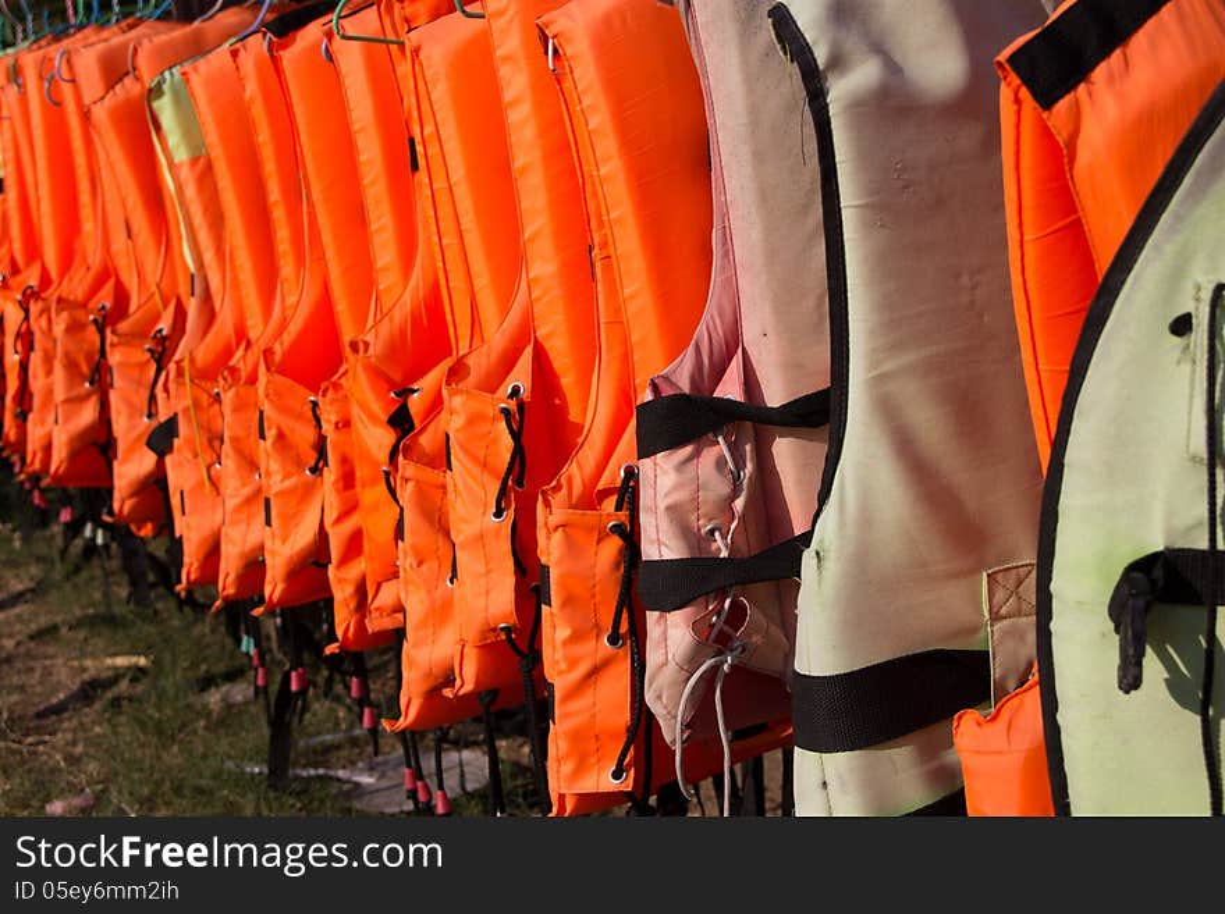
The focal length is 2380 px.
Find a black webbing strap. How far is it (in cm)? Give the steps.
Location: (716, 415)
Opposite edges: (635, 426), (828, 406)
Size in pixels = sqrt((828 - 635)^2 + (426 - 406)^2) = 194 px
Actual size: about 14.4 cm
Distance from the camera = focal length * actual size / size in pixels = 2380 * 14.4 / 194 = 176.7 cm
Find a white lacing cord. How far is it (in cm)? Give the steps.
Location: (720, 717)
Opposite edges: (716, 654), (724, 817)
Size in pixels = sqrt((724 - 716)^2 + (817 - 654)^2) = 163 px
Actual size: about 12.2 cm
Distance from the camera = focal length * actual size / size in pixels = 2380 * 12.2 / 163 = 178.1 cm
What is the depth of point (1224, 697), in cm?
148.0
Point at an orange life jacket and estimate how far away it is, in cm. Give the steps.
Location: (144, 263)
Opposite edges: (135, 530), (152, 34)
Size in pixels = sqrt((152 - 135)^2 + (530 - 34)^2) = 496 px
Actual size: about 60.0 cm
Distance from the camera = focal length * actual size / size in pixels = 2380 * 60.0 / 496 = 287.9 cm
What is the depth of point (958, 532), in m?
1.667
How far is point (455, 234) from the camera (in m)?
2.127
